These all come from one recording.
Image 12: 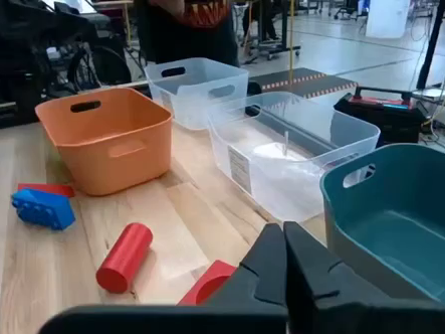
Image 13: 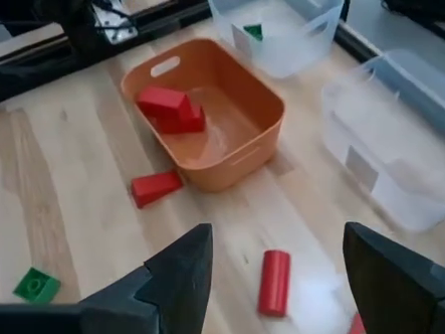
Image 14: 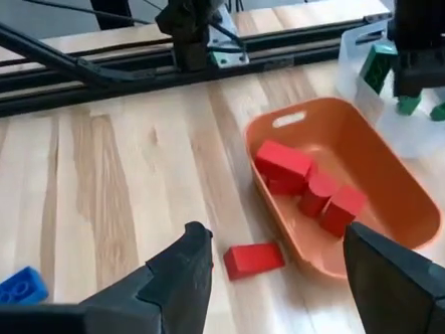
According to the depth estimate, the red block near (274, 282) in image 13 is 12.8 in from the camera.
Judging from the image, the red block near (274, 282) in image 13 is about 2.5 in long.
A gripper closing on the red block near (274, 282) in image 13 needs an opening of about 1.2 in.
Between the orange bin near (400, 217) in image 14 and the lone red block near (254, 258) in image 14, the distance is 6.8 in.
